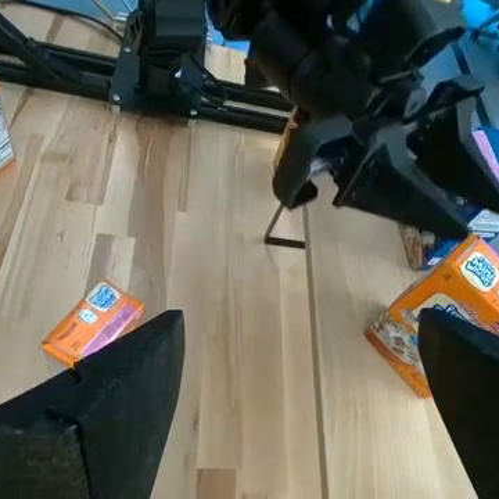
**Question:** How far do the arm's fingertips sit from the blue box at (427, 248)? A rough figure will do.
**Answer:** roughly 33 cm

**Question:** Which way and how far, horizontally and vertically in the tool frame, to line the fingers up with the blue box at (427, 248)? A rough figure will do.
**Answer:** right 14 cm / down 9 cm

